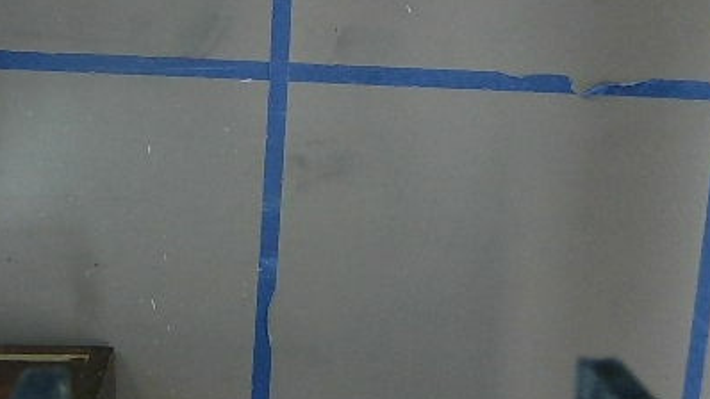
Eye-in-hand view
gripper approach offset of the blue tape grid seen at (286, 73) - 10.9in.
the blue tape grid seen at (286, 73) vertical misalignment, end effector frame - 1.3in up.
